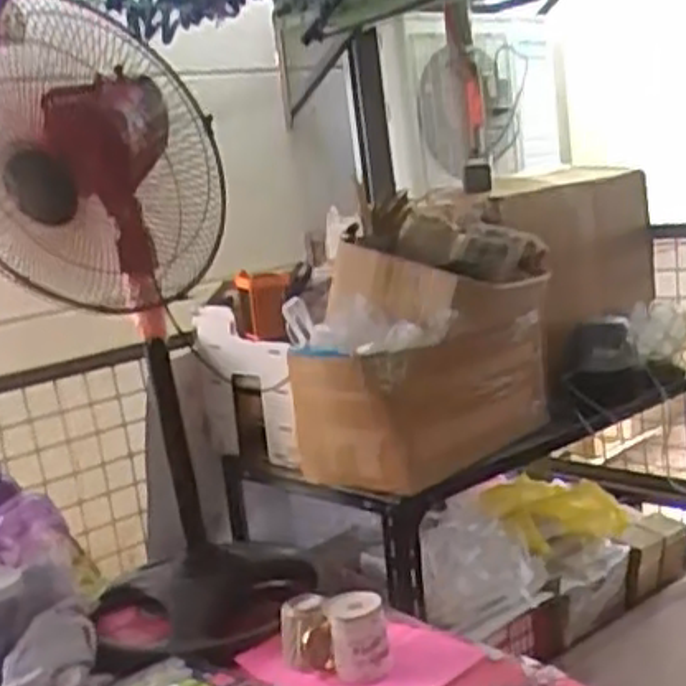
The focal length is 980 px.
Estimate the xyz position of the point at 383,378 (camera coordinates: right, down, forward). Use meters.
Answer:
(0.056, 0.050, 1.359)

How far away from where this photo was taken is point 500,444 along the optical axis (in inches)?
57.89

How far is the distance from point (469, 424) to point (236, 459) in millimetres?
463

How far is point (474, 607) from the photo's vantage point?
1.428 meters

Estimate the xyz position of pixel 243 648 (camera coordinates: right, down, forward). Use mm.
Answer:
(-134, 411, 1295)

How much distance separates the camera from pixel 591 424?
64.55 inches

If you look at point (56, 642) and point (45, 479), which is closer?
point (56, 642)

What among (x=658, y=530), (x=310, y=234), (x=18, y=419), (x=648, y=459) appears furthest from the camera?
(x=310, y=234)

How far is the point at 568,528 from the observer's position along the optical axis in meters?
1.711

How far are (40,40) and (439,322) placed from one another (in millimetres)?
663

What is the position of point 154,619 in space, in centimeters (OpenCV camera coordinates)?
(-28.3, 41.5, 145.0)

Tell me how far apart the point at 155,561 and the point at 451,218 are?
2.310 feet

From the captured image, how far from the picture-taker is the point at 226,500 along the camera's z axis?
1692mm

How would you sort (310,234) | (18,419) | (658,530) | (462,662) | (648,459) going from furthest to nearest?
1. (310,234)
2. (648,459)
3. (658,530)
4. (18,419)
5. (462,662)

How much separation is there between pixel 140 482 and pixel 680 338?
103.4cm

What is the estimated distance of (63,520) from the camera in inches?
60.38

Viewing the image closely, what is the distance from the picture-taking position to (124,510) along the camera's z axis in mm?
1625

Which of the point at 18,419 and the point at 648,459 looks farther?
the point at 648,459

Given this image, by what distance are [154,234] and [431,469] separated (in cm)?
53.2

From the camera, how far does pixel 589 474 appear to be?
2026mm

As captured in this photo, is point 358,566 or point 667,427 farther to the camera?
point 667,427

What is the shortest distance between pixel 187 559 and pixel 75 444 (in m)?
0.273

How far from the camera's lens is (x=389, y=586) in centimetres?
144.0
